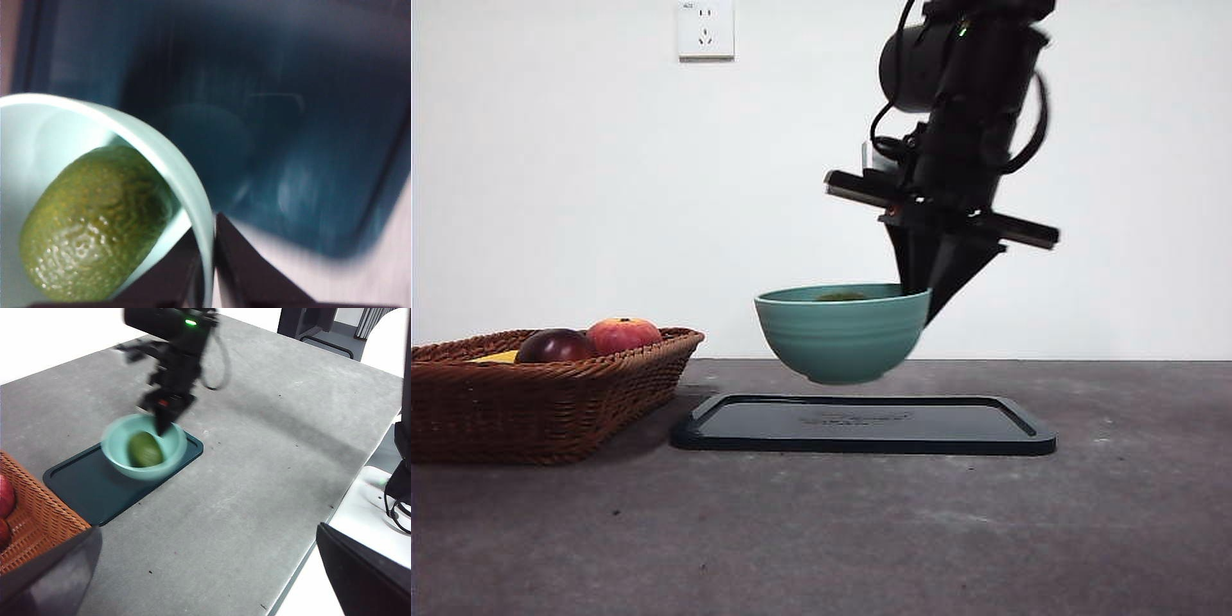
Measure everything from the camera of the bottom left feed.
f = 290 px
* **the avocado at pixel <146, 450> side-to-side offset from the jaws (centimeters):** 12 left
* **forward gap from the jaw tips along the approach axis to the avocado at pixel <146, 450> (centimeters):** 39
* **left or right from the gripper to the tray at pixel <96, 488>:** left
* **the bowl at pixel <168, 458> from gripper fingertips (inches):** 17
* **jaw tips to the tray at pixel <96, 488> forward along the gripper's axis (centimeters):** 36
